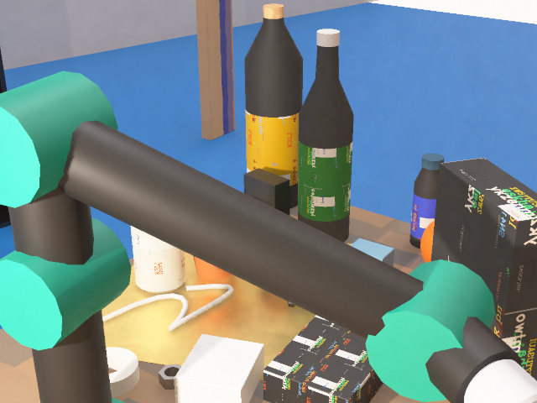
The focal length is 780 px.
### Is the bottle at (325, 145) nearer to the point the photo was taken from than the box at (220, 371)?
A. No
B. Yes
A

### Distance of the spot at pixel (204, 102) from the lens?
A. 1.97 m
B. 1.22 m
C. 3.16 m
C

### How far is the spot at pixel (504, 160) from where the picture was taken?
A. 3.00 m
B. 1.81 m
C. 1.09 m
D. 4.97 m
A

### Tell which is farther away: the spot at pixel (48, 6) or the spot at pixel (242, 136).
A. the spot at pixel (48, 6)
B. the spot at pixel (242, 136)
A

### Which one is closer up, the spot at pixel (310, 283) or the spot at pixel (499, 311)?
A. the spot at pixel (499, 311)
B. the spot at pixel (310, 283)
B

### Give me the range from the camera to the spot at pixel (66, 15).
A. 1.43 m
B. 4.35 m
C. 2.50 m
B

